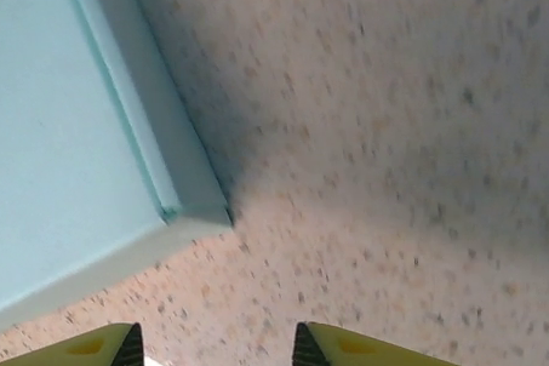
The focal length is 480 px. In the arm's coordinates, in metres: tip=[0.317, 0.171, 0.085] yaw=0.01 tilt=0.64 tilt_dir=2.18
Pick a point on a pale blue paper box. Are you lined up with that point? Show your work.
Pale blue paper box: pixel (30, 166)
Where the gripper would land if lowered vertically: (303, 283)
Error right in the image ≈ -0.081 m
Error up in the image ≈ 0.041 m
Image right, in the arm's axes = (cos(yaw), sin(yaw)) = (cos(0.01), sin(0.01)) = (1.000, 0.010)
Image up, in the arm's axes = (-sin(yaw), cos(yaw)) = (-0.010, 1.000)
Move = error right × image right + error up × image up = -0.081 × (1.000, 0.010) + 0.041 × (-0.010, 1.000) = (-0.081, 0.040) m
Target = tip + move = (0.317, 0.171) + (-0.081, 0.040) = (0.236, 0.211) m
Length of the move = √((-0.081)² + 0.040²) = 0.090 m
Lined up (within 0.02 m)? 0.090 ≥ 0.02, so no
